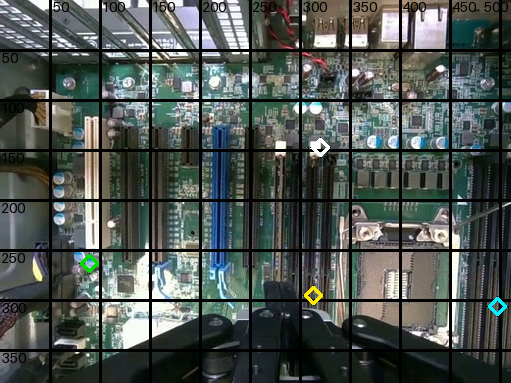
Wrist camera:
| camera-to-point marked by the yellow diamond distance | 206 mm |
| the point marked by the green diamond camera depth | 209 mm |
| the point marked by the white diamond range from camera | 185 mm |
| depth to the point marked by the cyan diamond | 198 mm |
